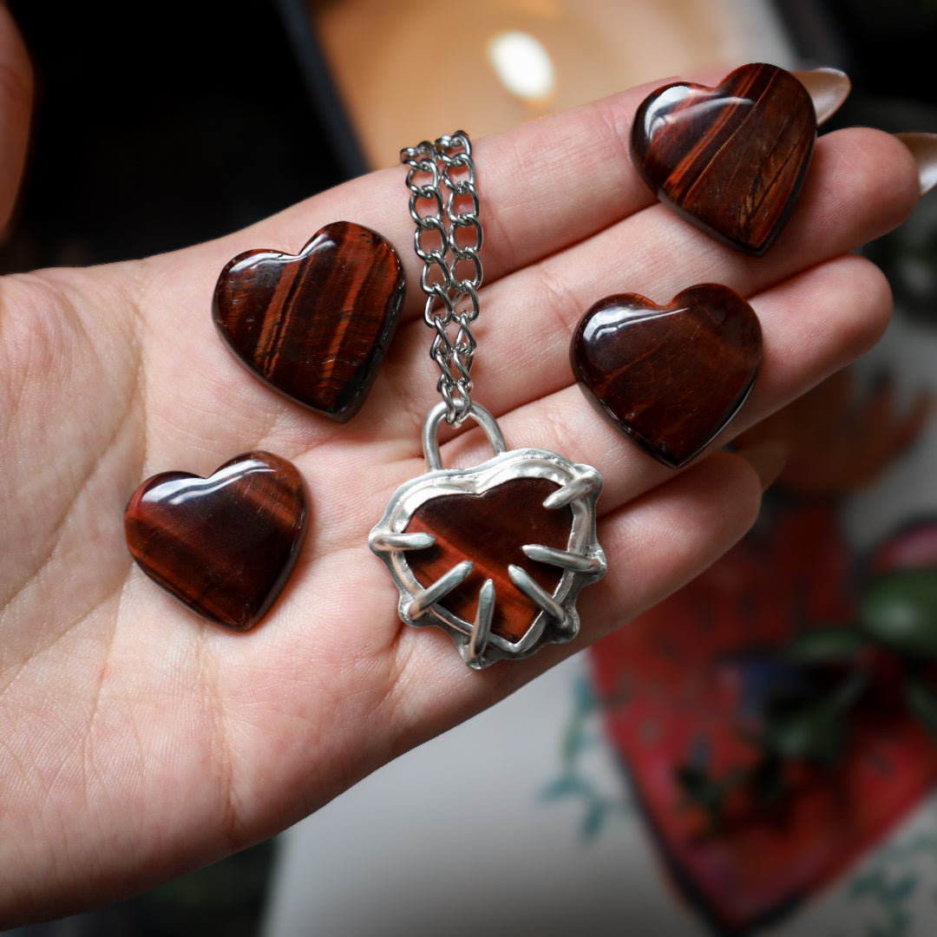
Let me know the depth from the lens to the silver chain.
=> Approximately 21.0 cm.
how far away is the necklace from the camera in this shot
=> The necklace sits about 19.3 cm away.
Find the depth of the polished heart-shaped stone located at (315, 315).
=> Around 20.2 cm.
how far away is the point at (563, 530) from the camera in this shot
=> That's 19.5 cm.
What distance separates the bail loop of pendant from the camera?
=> The depth is 20.5 cm.
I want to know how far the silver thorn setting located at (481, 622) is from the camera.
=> About 19.0 cm from the camera.
